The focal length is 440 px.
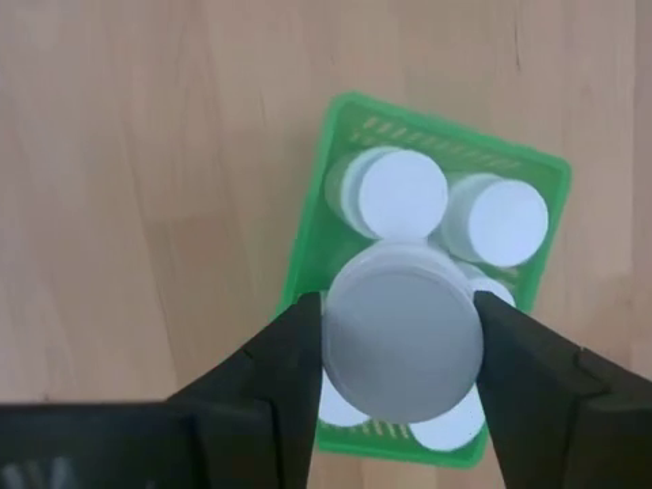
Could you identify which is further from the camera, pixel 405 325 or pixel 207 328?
pixel 207 328

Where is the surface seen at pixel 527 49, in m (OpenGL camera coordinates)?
(0.110, 0.106, -0.235)

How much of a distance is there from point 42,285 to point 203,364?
0.088 metres

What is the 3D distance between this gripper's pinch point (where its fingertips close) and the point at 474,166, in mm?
114

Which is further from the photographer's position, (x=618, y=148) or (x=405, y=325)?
(x=618, y=148)

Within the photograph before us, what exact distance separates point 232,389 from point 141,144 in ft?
0.606

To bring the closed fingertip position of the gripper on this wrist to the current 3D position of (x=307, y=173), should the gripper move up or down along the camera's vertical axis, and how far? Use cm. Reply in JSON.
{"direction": "up", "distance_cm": 5.6}

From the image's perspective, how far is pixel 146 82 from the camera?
21.1cm

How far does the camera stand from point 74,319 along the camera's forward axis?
8.88 inches

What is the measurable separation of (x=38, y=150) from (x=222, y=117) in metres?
0.086

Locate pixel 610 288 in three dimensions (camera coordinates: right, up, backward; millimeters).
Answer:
(181, -28, -272)

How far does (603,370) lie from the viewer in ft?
0.203

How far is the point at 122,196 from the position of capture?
219 mm

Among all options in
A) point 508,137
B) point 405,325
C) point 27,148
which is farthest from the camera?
point 508,137

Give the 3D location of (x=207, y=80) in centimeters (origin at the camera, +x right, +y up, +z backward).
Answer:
(-5.7, 7.9, -21.5)

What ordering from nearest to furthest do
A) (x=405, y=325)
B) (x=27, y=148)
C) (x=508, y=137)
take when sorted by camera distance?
(x=405, y=325) < (x=27, y=148) < (x=508, y=137)

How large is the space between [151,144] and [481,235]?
0.522 feet

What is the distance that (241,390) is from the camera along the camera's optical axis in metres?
0.061

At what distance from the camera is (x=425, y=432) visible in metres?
0.181

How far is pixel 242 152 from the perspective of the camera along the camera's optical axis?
223 mm

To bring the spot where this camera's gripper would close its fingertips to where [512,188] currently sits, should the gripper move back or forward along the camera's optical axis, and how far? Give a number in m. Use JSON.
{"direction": "forward", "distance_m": 0.062}

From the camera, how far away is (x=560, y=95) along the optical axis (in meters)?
0.243

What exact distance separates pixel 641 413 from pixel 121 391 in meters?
0.249

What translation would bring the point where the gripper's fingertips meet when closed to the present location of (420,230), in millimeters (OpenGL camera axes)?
(22, 24, -59)

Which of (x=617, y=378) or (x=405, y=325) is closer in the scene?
(x=617, y=378)

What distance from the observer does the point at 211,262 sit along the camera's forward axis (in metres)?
0.231

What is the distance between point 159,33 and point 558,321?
27.5 centimetres
